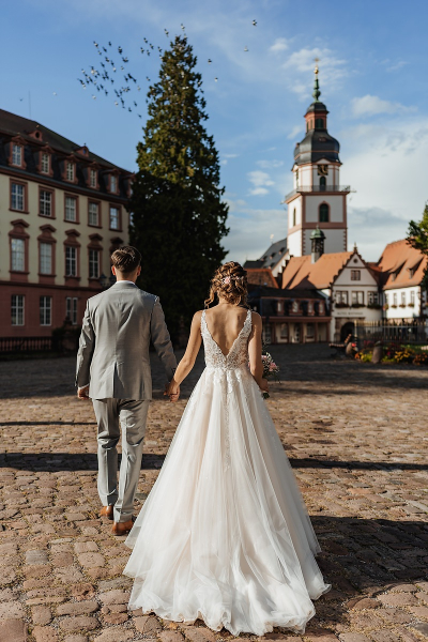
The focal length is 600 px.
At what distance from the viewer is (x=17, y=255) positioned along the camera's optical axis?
3891 cm

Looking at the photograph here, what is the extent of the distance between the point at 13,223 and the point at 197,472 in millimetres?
37352

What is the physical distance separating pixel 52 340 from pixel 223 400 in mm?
30941

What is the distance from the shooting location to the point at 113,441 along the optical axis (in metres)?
4.83

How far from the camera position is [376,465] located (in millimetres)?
7184

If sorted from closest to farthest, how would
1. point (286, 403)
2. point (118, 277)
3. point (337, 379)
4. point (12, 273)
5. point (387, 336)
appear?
point (118, 277), point (286, 403), point (337, 379), point (387, 336), point (12, 273)

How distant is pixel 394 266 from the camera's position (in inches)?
2660

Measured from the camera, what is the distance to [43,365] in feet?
83.7

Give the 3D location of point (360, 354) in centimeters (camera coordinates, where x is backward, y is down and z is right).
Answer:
(-2850, 161, 697)

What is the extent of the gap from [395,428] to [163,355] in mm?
6386

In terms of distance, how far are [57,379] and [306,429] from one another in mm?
10991

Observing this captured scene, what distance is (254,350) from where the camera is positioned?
403cm

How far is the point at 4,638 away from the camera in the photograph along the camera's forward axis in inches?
123

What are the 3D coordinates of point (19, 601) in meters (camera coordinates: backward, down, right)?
(-3.54, 1.66, -1.15)

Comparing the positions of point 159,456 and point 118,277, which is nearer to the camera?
point 118,277

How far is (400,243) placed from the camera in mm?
69812

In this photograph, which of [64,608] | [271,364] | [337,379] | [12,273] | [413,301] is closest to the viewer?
[64,608]

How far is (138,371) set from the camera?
4.64 meters

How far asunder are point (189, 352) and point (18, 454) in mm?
4565

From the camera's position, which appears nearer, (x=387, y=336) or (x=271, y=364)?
(x=271, y=364)

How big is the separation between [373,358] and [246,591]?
23815 millimetres

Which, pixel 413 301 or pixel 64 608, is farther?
pixel 413 301

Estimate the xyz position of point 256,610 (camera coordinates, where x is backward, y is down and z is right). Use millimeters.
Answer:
(-3250, 1574, 230)
